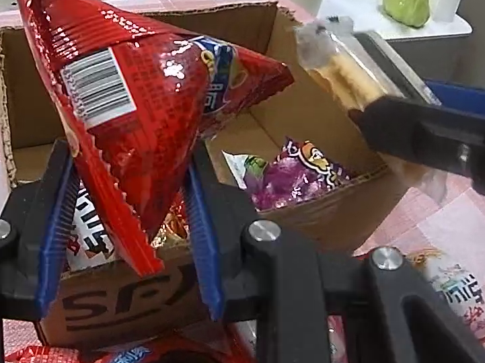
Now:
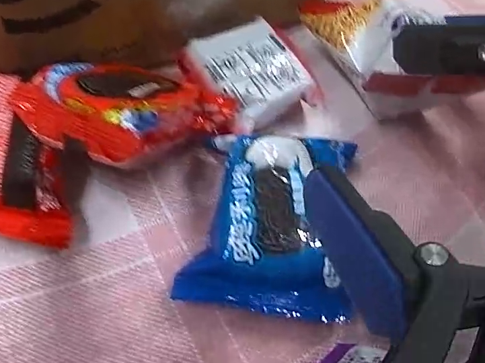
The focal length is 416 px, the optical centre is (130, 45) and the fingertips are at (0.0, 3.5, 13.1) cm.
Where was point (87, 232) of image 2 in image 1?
out of view
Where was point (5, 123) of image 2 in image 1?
out of view
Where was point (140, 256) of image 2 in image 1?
out of view
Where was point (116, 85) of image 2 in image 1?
out of view
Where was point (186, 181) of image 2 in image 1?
out of view
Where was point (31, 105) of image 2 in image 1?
out of view
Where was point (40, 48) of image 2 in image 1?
[99, 334]
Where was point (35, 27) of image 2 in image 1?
[97, 326]
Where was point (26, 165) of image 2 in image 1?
out of view
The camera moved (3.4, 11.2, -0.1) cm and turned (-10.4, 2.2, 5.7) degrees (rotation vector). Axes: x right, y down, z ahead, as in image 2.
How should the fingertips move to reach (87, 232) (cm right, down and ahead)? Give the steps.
Match in image 1: out of view, so can't triangulate
Depth ≈ 15.7 cm
Right of the camera ≈ -1.7 cm
Down from the camera ≈ 7.6 cm
From the fingertips = (right, down, depth) − fingertips = (-1.7, 7.6, 15.7) − (0.0, 3.5, 13.1) = (-1.7, 4.1, 2.6) cm
If I closed now, would that point be between the fingertips? no
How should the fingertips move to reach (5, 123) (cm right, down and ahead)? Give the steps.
Match in image 1: out of view, so can't triangulate
Depth ≈ 17.6 cm
Right of the camera ≈ -5.5 cm
Down from the camera ≈ 3.4 cm
From the fingertips = (right, down, depth) − fingertips = (-5.5, 3.4, 17.6) − (0.0, 3.5, 13.1) = (-5.5, -0.1, 4.5) cm
If I closed now, would that point be between the fingertips? no
